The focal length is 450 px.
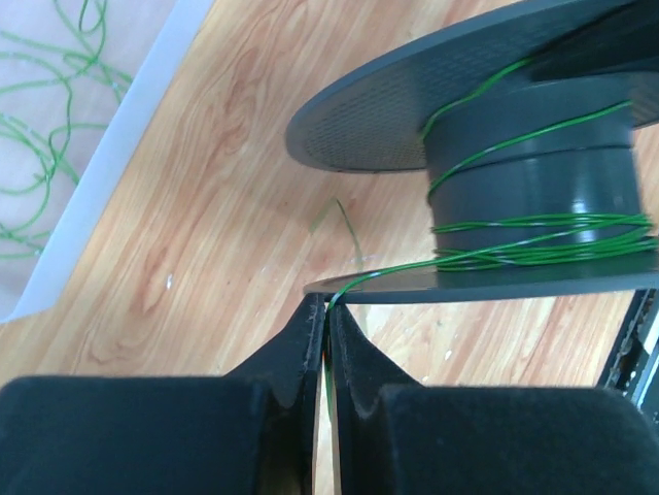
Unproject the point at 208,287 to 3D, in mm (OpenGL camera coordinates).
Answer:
(-87, -28, -317)

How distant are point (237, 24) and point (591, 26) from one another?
0.277m

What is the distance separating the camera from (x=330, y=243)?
0.335m

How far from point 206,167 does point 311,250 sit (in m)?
0.096

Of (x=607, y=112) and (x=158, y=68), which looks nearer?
(x=607, y=112)

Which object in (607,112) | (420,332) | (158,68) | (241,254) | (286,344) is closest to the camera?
(286,344)

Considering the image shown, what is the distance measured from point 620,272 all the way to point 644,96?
0.314 feet

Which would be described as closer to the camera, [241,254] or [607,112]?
[607,112]

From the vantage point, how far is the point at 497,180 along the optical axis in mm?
157

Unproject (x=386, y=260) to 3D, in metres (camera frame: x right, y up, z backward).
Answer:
(0.044, -0.010, -0.344)

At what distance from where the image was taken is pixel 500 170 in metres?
0.156

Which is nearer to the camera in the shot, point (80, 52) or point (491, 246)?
point (491, 246)

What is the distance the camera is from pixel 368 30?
345 mm

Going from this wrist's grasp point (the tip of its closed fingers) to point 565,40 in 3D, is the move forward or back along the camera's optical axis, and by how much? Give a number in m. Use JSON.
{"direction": "back", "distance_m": 0.034}

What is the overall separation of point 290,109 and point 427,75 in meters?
0.217

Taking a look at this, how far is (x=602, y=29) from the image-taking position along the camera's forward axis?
0.106 metres

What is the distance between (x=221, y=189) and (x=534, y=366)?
0.289 m

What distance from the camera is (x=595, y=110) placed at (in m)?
0.149

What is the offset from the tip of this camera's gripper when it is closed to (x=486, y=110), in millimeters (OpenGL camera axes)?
(56, 67, -5)

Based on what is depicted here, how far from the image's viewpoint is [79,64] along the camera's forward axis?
0.980 ft

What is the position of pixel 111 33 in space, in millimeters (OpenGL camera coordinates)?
(-150, 147, -304)

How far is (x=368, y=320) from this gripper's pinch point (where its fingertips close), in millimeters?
196

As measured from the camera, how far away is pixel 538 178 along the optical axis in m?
0.152

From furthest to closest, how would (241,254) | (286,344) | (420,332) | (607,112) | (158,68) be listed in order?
(420,332)
(241,254)
(158,68)
(607,112)
(286,344)

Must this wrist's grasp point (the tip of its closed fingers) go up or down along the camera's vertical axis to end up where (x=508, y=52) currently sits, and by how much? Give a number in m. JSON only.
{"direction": "up", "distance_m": 0.073}

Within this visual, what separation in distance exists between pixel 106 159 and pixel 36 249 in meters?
0.083

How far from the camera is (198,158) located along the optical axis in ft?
1.041
